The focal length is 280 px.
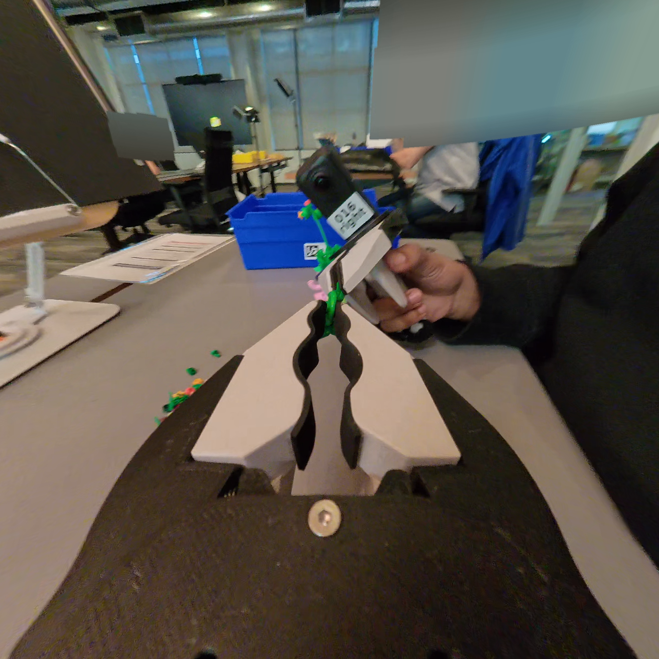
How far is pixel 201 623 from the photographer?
3.9 centimetres

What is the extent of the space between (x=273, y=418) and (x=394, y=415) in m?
0.03

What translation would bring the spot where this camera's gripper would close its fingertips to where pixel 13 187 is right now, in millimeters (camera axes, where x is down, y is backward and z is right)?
(-124, -117, -308)

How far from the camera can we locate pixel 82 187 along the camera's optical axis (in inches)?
12.59

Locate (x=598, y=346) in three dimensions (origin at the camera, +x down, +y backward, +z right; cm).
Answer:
(1.3, -21.8, 21.2)

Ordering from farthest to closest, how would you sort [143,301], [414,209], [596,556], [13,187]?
[414,209] → [143,301] → [13,187] → [596,556]

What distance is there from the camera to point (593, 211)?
354.5cm

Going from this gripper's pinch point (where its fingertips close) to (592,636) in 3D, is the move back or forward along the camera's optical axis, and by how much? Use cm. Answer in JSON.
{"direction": "back", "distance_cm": 11.2}

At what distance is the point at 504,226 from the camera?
177.5 cm

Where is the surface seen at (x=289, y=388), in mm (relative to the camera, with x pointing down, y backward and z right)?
(17, -82, -12)

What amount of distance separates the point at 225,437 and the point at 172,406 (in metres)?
0.21

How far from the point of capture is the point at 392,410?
0.248 feet

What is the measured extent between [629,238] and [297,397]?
29.6 centimetres

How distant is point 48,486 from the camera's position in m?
0.19

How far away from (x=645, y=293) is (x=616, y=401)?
79 mm

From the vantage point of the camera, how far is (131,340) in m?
0.34

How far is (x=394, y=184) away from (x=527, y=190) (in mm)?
765

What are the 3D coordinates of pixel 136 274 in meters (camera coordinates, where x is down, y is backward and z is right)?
(-0.103, -0.516, -0.360)

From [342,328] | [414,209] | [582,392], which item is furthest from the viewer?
[414,209]

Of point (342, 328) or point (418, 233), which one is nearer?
point (342, 328)

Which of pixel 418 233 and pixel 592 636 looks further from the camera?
pixel 418 233

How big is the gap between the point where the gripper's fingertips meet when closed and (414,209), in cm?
183.7

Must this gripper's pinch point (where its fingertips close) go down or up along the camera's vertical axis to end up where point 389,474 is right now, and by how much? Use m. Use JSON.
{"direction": "down", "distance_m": 0.046}

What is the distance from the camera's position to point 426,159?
5.528 ft

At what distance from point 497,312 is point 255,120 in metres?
4.06

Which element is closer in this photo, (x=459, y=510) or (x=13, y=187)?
(x=459, y=510)

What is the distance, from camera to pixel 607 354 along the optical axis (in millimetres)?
209
